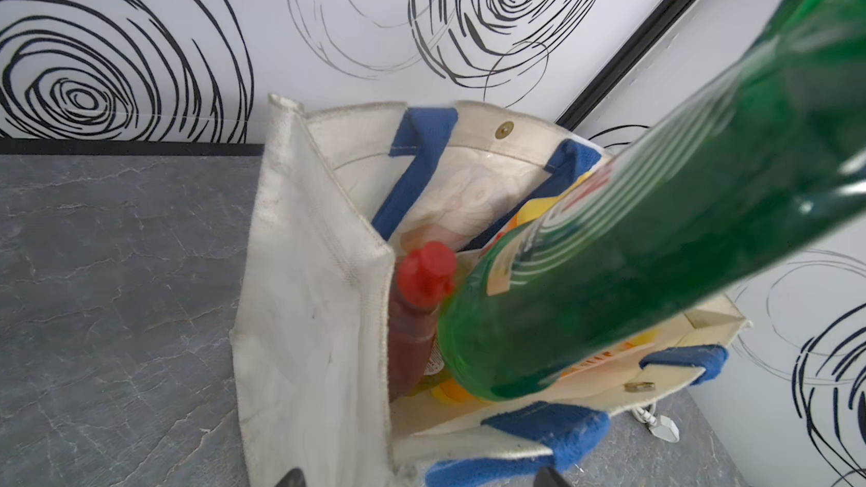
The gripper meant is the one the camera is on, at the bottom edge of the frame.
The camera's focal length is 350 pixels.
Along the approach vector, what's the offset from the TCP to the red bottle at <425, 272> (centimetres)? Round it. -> The red bottle at <425, 272>: 10 cm.
